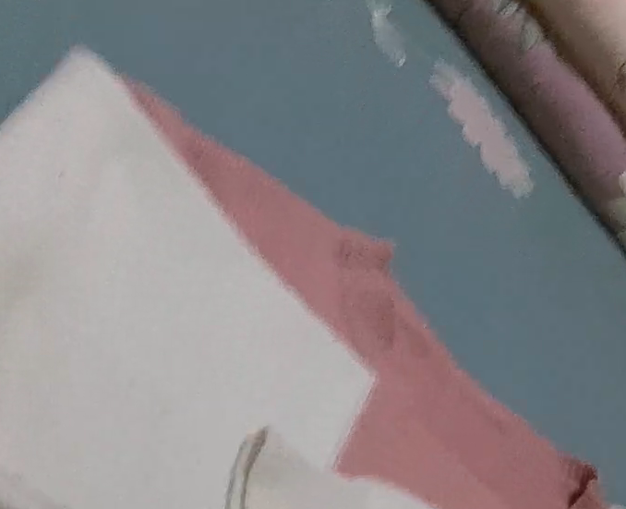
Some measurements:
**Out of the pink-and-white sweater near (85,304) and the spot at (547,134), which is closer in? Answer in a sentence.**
Of the pink-and-white sweater near (85,304) and the spot at (547,134), the shallower in depth is the pink-and-white sweater near (85,304).

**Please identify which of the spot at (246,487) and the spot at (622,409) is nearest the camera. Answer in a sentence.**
Of the spot at (622,409) and the spot at (246,487), the one nearer the lens is the spot at (246,487).

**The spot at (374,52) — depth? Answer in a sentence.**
Measured from the camera, the spot at (374,52) is 52.7 centimetres away.

